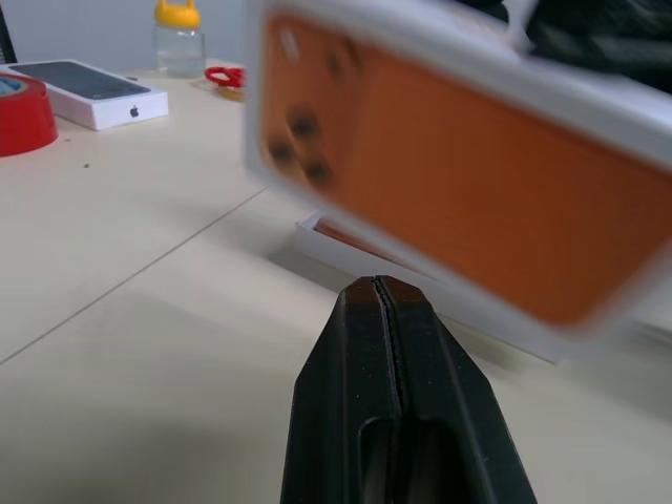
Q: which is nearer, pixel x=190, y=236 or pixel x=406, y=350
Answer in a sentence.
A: Of pixel x=190, y=236 and pixel x=406, y=350, the one in front from the camera's view is pixel x=406, y=350.
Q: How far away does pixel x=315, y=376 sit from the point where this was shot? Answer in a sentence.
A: As far as I can tell, pixel x=315, y=376 is 2.5 inches from the camera.
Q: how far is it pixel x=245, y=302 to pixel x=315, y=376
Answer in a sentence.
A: As the crow flies, pixel x=245, y=302 to pixel x=315, y=376 is 6.7 inches.
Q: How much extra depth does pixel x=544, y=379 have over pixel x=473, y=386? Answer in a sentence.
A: The depth gap between pixel x=473, y=386 and the farther pixel x=544, y=379 is 5.6 inches.
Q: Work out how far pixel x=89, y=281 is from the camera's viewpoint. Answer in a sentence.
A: The distance from the camera to pixel x=89, y=281 comes out to 8.9 inches.
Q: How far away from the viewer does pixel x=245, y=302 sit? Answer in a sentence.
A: The z-distance from the camera to pixel x=245, y=302 is 8.9 inches.
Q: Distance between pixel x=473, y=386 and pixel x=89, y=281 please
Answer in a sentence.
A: The distance of pixel x=473, y=386 from pixel x=89, y=281 is about 8.9 inches.
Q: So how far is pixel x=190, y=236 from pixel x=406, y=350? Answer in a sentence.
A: The direct distance between pixel x=190, y=236 and pixel x=406, y=350 works out to 9.4 inches.
